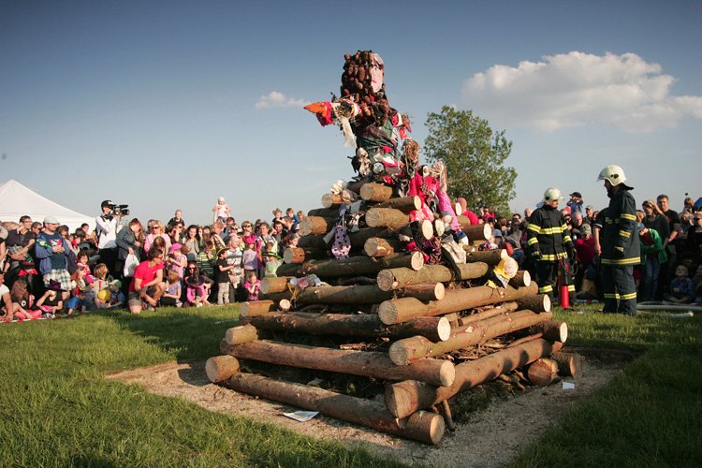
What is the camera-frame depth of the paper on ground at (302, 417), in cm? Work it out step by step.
Edges: (282, 413), (315, 416)
Physical span across the line of sight ≈ 34.0 cm
Apparent span = √((315 − 282)² + (416 − 413)²) = 33 px
Focal length ≈ 530 px
Depth = focal length × physical span / apparent span = 530 × 34.0 / 33 = 546.1 cm
